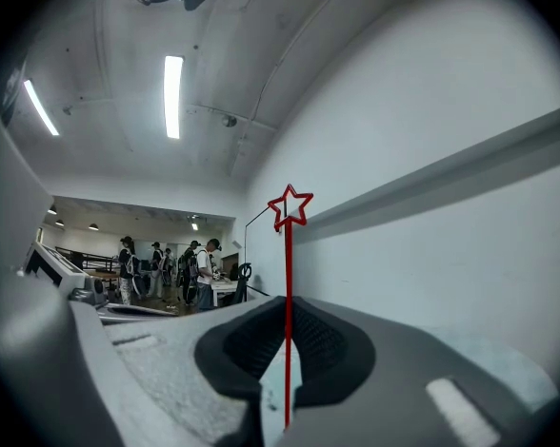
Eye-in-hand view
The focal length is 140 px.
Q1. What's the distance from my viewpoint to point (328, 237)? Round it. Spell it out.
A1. one hundred fourteen centimetres

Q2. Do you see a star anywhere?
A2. yes

